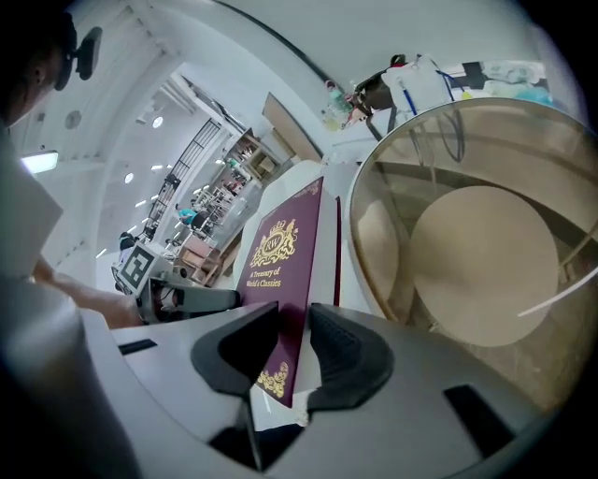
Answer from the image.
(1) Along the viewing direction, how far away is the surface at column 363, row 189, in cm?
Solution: 28.1cm
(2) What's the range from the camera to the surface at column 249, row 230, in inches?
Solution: 32.9in
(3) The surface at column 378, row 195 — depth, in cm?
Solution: 29.6cm
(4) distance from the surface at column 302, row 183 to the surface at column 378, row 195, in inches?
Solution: 14.3in
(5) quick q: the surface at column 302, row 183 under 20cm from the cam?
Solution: Nope
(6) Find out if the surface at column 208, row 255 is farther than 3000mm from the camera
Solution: Nope
